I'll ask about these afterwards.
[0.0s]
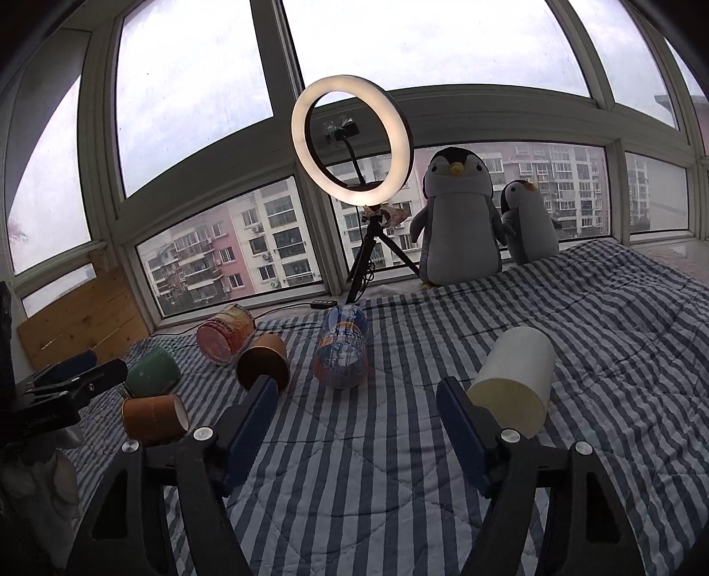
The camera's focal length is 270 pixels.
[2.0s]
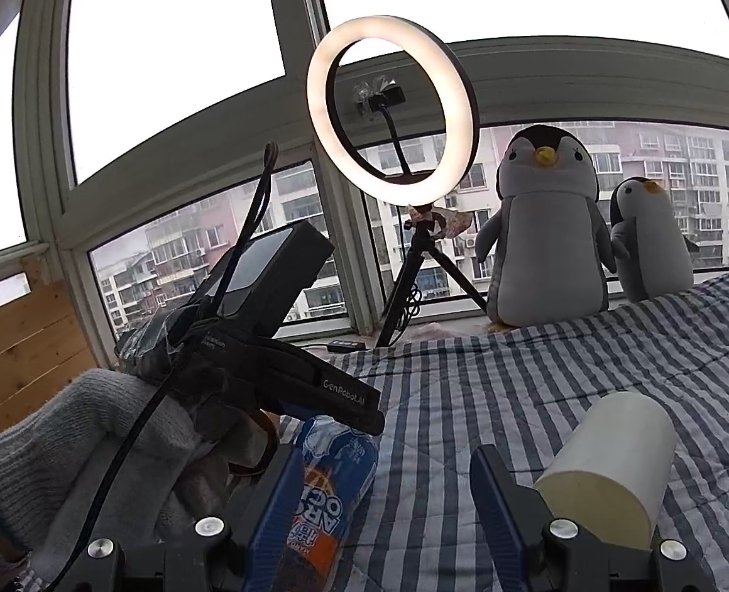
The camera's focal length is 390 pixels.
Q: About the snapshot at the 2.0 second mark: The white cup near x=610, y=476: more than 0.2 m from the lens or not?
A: no
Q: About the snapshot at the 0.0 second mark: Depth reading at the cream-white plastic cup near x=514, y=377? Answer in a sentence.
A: The picture puts the cream-white plastic cup near x=514, y=377 at a depth of 0.177 m.
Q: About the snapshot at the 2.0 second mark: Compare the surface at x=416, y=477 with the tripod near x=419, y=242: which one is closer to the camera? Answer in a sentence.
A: Of the surface at x=416, y=477 and the tripod near x=419, y=242, nearest the camera position is the surface at x=416, y=477.
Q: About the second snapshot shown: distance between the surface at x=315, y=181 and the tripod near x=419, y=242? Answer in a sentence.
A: The distance of the surface at x=315, y=181 from the tripod near x=419, y=242 is about 0.245 m.
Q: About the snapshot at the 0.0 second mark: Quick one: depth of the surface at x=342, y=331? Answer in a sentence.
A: Relative to the camera, the surface at x=342, y=331 sits at a depth of 0.339 m.
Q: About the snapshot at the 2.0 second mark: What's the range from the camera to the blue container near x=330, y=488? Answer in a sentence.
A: The blue container near x=330, y=488 is at a depth of 0.213 m.
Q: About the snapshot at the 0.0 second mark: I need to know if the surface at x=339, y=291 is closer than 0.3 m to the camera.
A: no
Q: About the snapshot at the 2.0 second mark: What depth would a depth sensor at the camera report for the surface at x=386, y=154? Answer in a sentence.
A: The distance between the camera and the surface at x=386, y=154 comes out to 0.565 m.
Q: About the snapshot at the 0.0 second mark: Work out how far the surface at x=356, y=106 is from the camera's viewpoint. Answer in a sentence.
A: Along the camera's viewing axis, the surface at x=356, y=106 is 0.465 m out.
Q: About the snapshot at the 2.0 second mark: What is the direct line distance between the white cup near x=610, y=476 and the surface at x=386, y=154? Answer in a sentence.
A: The white cup near x=610, y=476 and the surface at x=386, y=154 sit about 0.527 m from each other.
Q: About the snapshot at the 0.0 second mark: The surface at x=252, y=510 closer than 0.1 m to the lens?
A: no
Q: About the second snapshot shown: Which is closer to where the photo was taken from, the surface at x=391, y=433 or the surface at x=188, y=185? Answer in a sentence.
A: Of the surface at x=391, y=433 and the surface at x=188, y=185, the shallower in depth is the surface at x=391, y=433.
